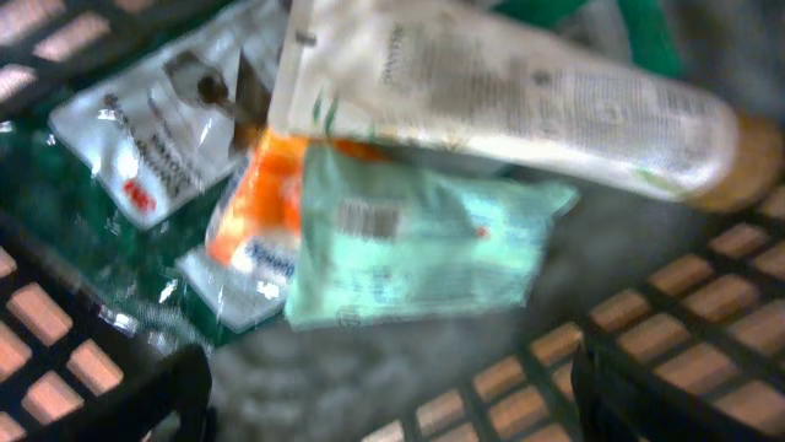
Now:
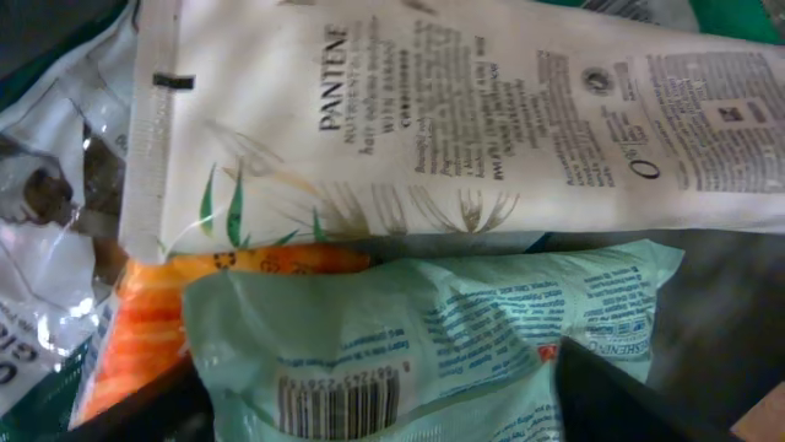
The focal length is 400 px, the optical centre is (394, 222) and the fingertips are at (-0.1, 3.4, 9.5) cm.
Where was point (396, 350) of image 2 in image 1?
[400, 203]
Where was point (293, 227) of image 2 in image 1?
[360, 131]
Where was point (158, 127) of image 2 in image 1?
[294, 62]
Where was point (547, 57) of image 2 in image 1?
[516, 60]
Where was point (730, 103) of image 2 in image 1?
[612, 106]
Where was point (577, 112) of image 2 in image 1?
[524, 94]
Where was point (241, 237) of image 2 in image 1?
[331, 131]
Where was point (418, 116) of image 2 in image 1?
[435, 83]
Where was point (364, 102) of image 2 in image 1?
[407, 70]
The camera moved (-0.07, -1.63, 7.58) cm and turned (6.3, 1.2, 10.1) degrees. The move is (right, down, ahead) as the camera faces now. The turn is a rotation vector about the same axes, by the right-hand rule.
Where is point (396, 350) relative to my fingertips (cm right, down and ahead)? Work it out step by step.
Match in image 1: (400, 203)
Lens distortion: small
Corrected for the turn = (400, 203) rotated by (-6.3, -1.2, -10.1) degrees = (392, 247)
Parallax in y = 247 - 350 = -103 px
Pixels from centre = 247 - 222 = 25 px
Depth = (focal length * move down - pixels from centre * move ahead) / parallax = (400 * (-1.63) - 25 * 7.58) / (-103) = (-652 - 189.5) / (-103) = -841.5 / (-103) = 8.2 cm
Right of the camera = (x - centre x) * depth / focal length = (396 - 394) * 8.2 / 400 = 0.0 cm
Down from the camera = (y - centre y) * depth / focal length = (350 - 222) * 8.2 / 400 = 2.6 cm
Offset = (right, down, depth) - fingertips = (0.0, 2.6, 8.2) - (-0.1, 3.4, 9.5) = (0.1, -0.8, -1.3) cm
Between the fingers? maybe
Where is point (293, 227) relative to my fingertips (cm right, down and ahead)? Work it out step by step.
Match in image 1: (360, 131)
Lens distortion: small
Corrected for the turn = (360, 131) rotated by (-6.3, -1.2, -10.1) degrees = (341, 184)
Parallax in x = 341 - 293 = 48 px
Pixels from centre = 341 - 394 = -53 px
Depth = (focal length * move right - pixels from centre * move ahead) / parallax = (400 * (-0.07) - (-53) * 7.58) / 48 = (-28 - (-401.74)) / 48 = 373.74 / 48 = 7.8 cm
Right of the camera = (x - centre x) * depth / focal length = (293 - 394) * 7.8 / 400 = -2.0 cm
Down from the camera = (y - centre y) * depth / focal length = (227 - 222) * 7.8 / 400 = 0.1 cm
Offset = (right, down, depth) - fingertips = (-2.0, 0.1, 7.8) - (-0.1, 3.4, 9.5) = (-1.9, -3.3, -1.7) cm
Between the fingers? no
